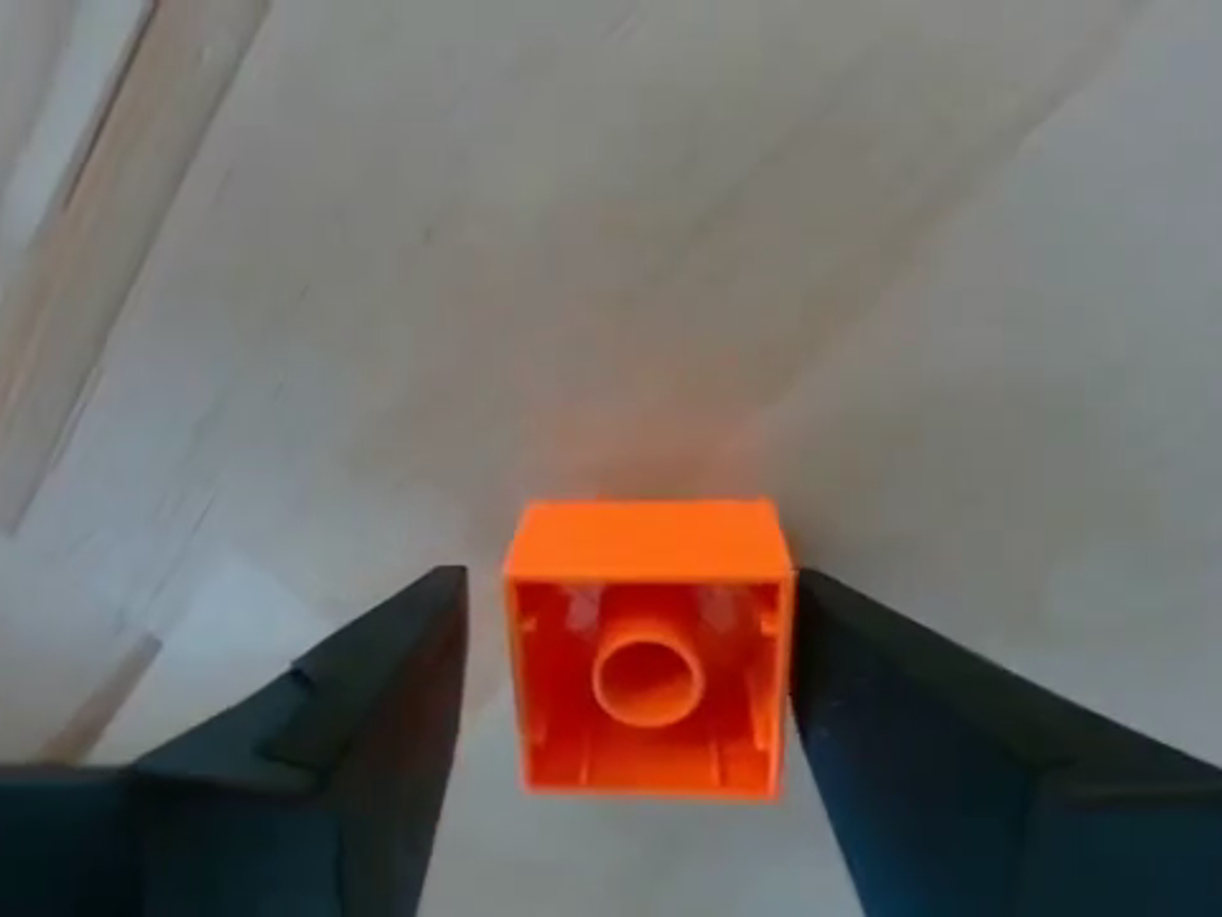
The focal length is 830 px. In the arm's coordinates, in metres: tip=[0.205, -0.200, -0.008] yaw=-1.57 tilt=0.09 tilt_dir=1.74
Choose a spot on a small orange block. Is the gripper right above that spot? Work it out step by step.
Small orange block: pixel (647, 584)
Spot straight below the gripper: (636, 609)
Gap right in the picture ≈ 0.002 m
Gap up in the picture ≈ 0.010 m
Picture right, in the arm's axes = (cos(yaw), sin(yaw)) = (cos(-1.57), sin(-1.57)) = (0.001, -1.000)
Picture up, in the arm's axes = (-sin(yaw), cos(yaw)) = (1.000, 0.001)
Move = gap right · picture right + gap up · picture up = 0.002 · (0.001, -1.000) + 0.010 · (1.000, 0.001) = (0.010, -0.002) m
Target = tip + move = (0.205, -0.200) + (0.010, -0.002) = (0.215, -0.202) m
Distance to move = √(0.010² + (-0.002)²) = 0.010 m
Lined up (within 0.02 m)? 0.010 < 0.02, so yes
